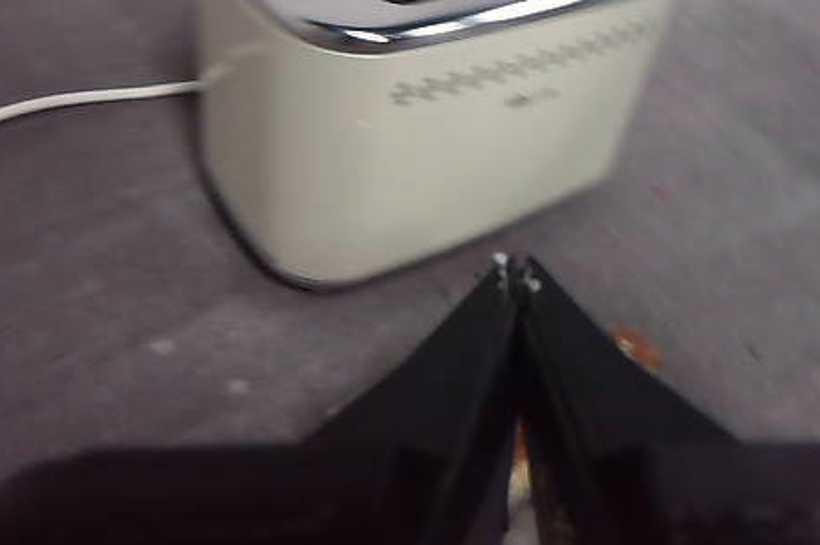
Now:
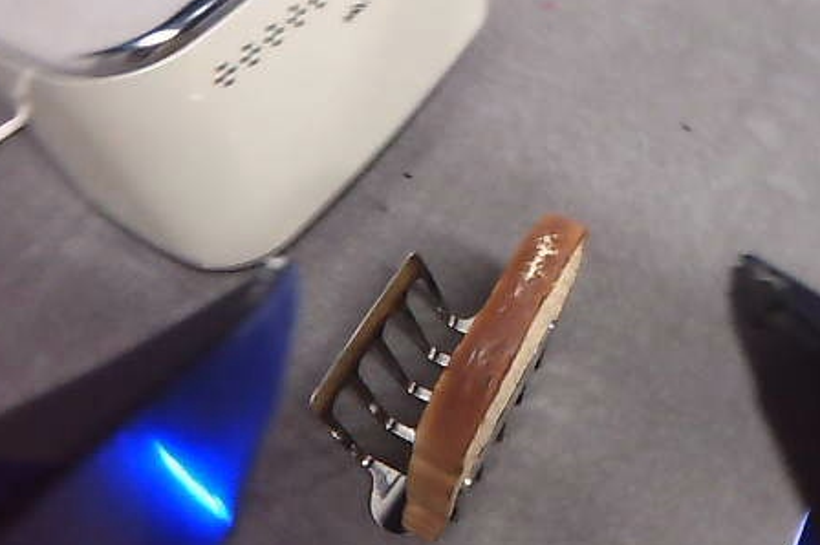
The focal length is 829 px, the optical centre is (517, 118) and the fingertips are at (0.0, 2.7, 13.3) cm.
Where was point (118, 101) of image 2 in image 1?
[311, 72]
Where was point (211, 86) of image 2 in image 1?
[386, 98]
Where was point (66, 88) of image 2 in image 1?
[280, 44]
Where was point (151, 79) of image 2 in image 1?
[348, 65]
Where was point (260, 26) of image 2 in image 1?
[446, 69]
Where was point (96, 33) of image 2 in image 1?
[324, 11]
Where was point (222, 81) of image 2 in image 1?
[396, 98]
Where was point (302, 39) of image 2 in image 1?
[471, 100]
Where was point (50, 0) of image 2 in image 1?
out of view
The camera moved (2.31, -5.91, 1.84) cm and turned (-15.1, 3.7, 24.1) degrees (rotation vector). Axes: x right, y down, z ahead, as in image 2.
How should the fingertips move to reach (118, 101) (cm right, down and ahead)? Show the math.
Match in image 1: (311, 72)
Lens distortion: small
Corrected for the turn = (311, 72) rotated by (15.1, -3.7, -24.1) degrees = (198, -45)
Disparity in y = -45 - 101 = -146 px
Pixels from centre = -45 - 118 = -163 px
Depth = (focal length * move down - pixels from centre * move ahead) / disparity = (829 * (-5.91) - (-163) * 1.84) / (-146) = (-4899.39 - (-299.92)) / (-146) = -4599.47 / (-146) = 31.5 cm
Right of the camera = (x - centre x) * depth / focal length = (118 - 517) * 31.5 / 829 = -15.2 cm
Down from the camera = (y - centre y) * depth / focal length = (101 - 118) * 31.5 / 829 = -0.6 cm
From the fingertips = (right, down, depth) - fingertips = (-15.2, -0.6, 31.5) - (0.0, 2.7, 13.3) = (-15.2, -3.3, 18.2) cm
Would the fingertips close on that exact spot? no
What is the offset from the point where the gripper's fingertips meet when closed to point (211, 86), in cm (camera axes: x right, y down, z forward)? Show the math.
Match in image 1: (386, 98)
Lens distortion: small
Corrected for the turn = (386, 98) rotated by (15.1, -3.7, -24.1) degrees = (283, -52)
Disparity in y = -52 - 86 = -138 px
Pixels from centre = -52 - 118 = -170 px
Depth = (focal length * move down - pixels from centre * move ahead) / disparity = (829 * (-5.91) - (-170) * 1.84) / (-138) = (-4899.39 - (-312.8)) / (-138) = -4586.59 / (-138) = 33.2 cm
Right of the camera = (x - centre x) * depth / focal length = (211 - 517) * 33.2 / 829 = -12.3 cm
Down from the camera = (y - centre y) * depth / focal length = (86 - 118) * 33.2 / 829 = -1.3 cm
From the fingertips = (right, down, depth) - fingertips = (-12.3, -1.3, 33.2) - (0.0, 2.7, 13.3) = (-12.3, -4.0, 19.9) cm
Would the fingertips close on that exact spot? no
